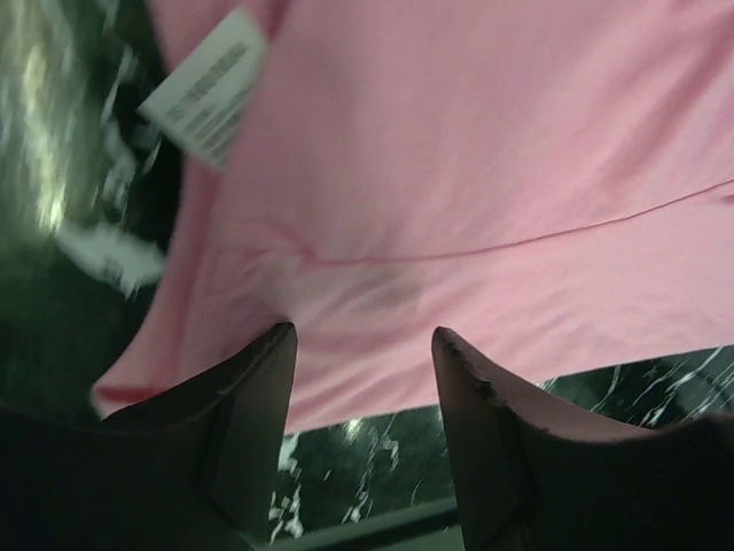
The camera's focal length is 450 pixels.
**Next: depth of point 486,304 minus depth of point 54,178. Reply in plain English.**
Around 0.082 metres deeper.

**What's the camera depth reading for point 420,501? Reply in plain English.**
0.272 metres from the camera.

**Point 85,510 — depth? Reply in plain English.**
It's roughly 0.043 metres from the lens.

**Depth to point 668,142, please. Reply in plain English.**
The camera is 0.164 metres from point 668,142.

